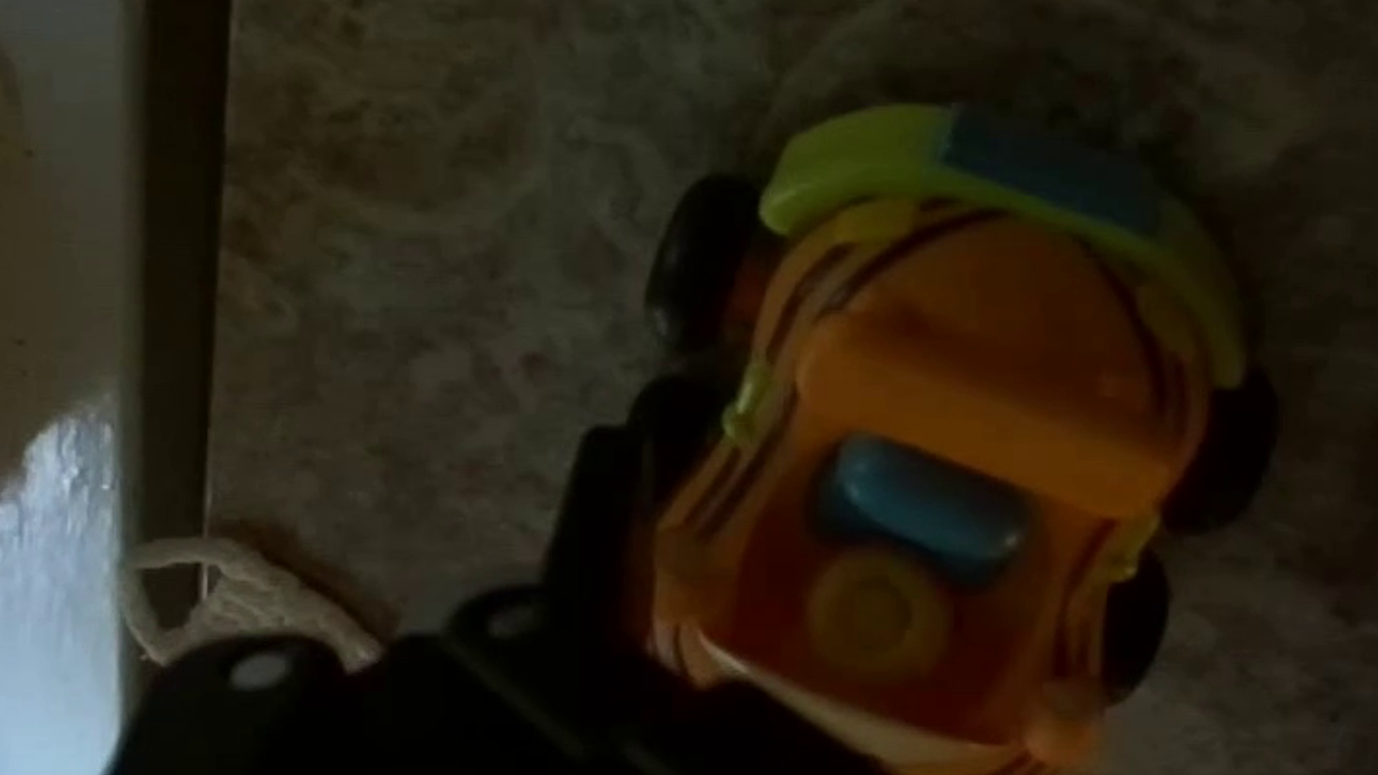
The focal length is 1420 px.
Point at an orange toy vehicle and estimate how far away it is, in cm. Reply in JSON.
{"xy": [968, 402], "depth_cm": 17.6}
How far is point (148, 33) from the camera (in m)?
0.307
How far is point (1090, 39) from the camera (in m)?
0.209
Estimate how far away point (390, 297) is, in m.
0.265
